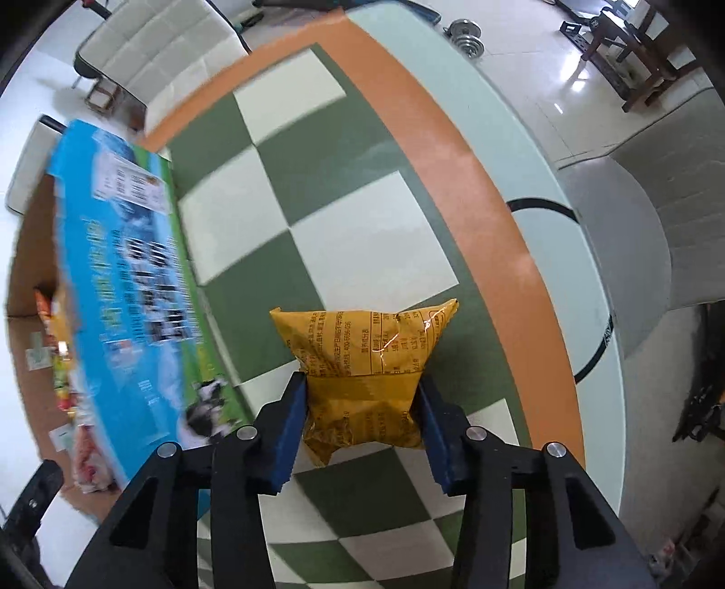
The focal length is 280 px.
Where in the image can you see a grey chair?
(634,235)

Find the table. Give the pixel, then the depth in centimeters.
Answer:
(363,240), 14.5 centimeters

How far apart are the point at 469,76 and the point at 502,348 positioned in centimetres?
17.3

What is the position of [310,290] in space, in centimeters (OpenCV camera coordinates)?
(-2.9, -0.8, 15.1)

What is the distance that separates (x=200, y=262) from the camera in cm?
16.3

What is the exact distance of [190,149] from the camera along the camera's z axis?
0.540 feet

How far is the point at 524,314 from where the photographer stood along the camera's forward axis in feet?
0.43

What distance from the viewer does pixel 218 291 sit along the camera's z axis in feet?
0.53

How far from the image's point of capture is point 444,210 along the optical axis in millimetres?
137

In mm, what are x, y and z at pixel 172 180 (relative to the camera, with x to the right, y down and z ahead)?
(-150, -98, 167)

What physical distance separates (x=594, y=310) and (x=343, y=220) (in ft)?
0.51

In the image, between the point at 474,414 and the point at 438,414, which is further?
the point at 474,414

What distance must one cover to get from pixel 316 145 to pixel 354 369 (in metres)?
0.13

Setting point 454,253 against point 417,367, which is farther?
point 454,253

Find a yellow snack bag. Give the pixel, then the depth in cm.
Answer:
(363, 357), 10.2 cm

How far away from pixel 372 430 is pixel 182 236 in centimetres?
17.5

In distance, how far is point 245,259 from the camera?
0.16 metres

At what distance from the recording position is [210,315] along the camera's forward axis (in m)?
0.16

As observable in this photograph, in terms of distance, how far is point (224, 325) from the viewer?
16.1 cm
